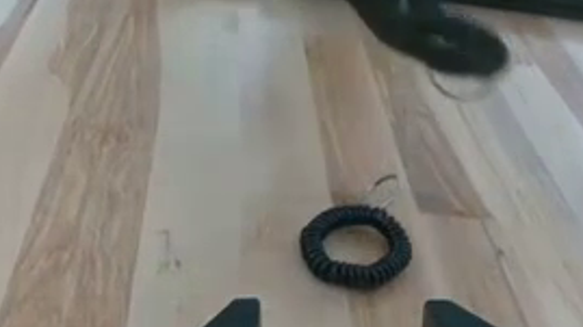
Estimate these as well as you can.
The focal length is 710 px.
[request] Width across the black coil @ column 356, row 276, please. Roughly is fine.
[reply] roughly 5 centimetres
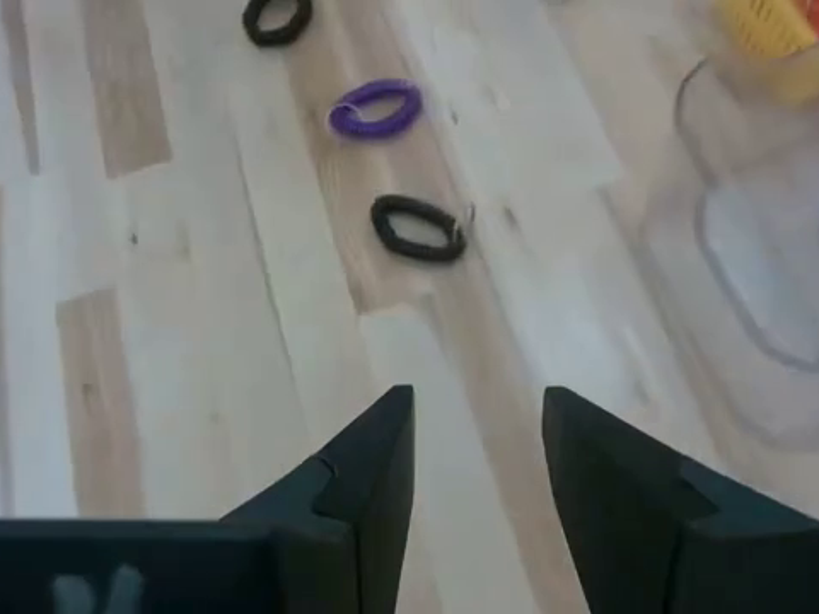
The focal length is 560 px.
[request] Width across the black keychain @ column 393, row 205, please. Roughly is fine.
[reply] roughly 3 centimetres
